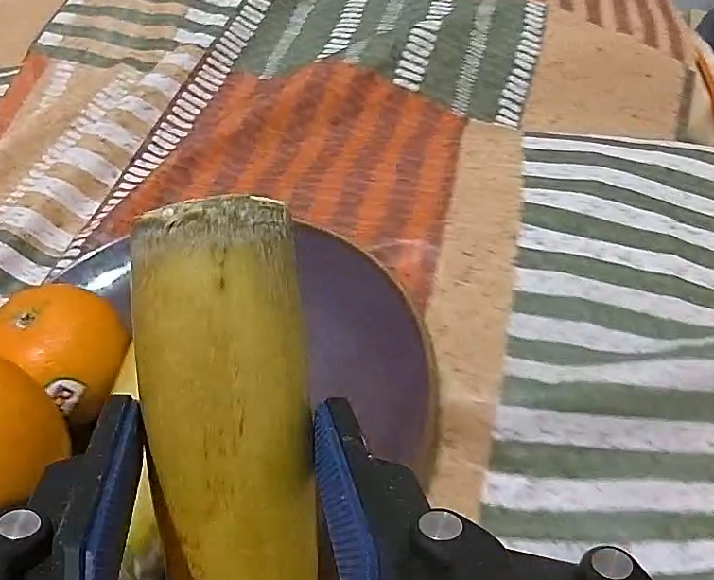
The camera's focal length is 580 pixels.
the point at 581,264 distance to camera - 25.0 cm
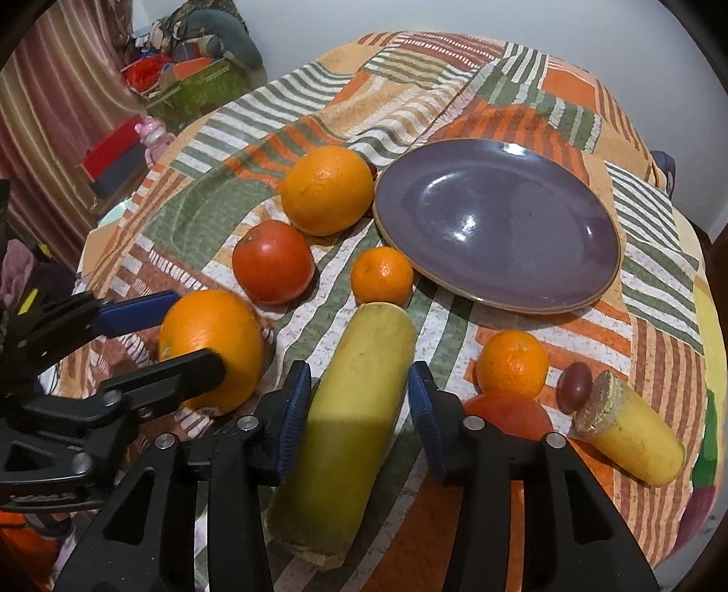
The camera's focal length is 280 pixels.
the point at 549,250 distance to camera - 16.5 cm
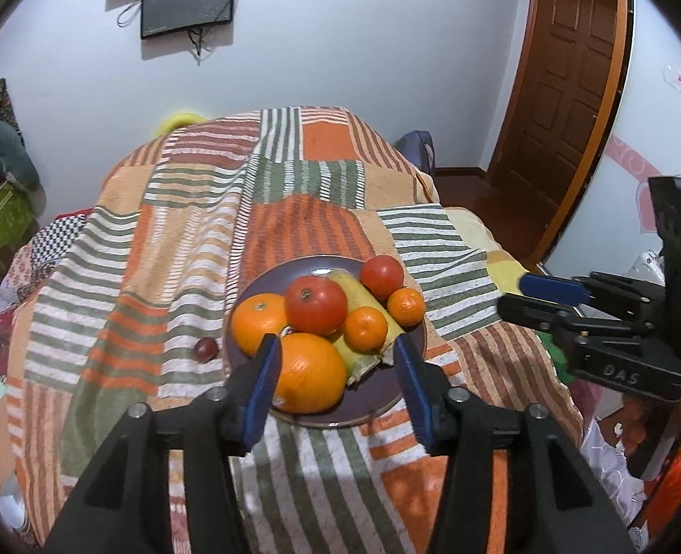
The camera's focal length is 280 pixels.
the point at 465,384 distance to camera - 24.4 cm
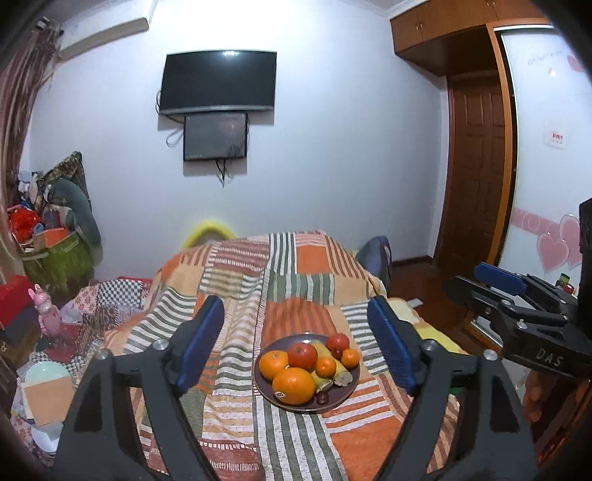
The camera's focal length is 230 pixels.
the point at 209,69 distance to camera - 103.8 cm
